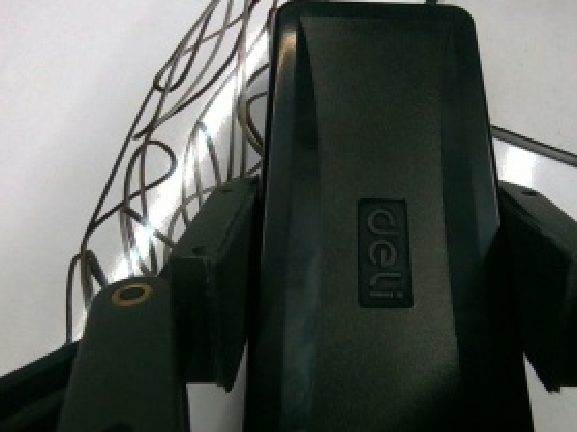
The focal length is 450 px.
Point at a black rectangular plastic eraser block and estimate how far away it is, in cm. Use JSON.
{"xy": [385, 350], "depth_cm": 6.9}
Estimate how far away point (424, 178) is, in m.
0.081
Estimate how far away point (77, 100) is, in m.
0.125
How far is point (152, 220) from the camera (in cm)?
11.3
